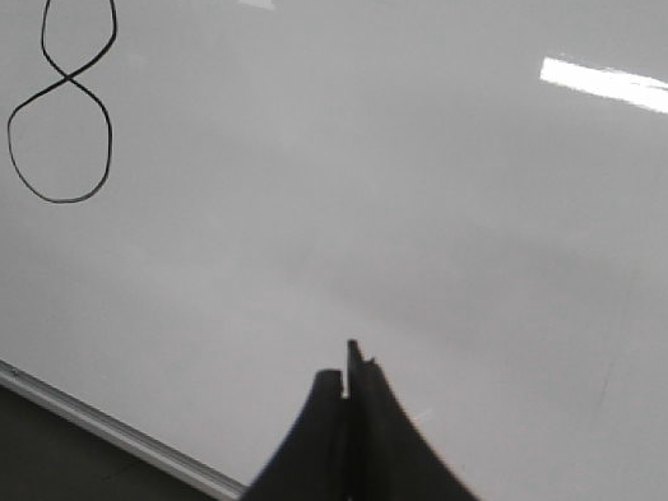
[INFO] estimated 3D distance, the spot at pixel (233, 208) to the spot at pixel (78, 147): 11.6 cm
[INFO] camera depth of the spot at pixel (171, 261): 39.4 cm
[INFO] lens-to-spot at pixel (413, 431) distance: 8.9 cm
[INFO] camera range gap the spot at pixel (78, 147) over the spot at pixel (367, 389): 29.9 cm
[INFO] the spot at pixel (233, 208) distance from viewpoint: 36.8 cm
